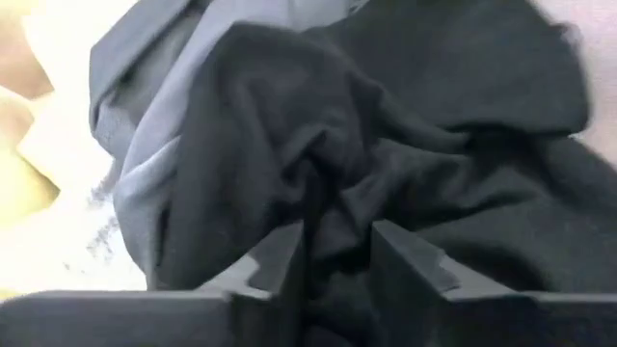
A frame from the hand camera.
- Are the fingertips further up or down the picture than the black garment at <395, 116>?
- Down.
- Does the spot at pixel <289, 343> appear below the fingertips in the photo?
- Yes.
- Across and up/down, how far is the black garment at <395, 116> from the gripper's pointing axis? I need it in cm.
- Right 2.3 cm and up 3.6 cm.
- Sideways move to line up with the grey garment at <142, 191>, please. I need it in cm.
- Left 6.9 cm.
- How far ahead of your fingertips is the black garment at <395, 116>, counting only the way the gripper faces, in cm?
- 2.7 cm.
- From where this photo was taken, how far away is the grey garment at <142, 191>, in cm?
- 10.9 cm.
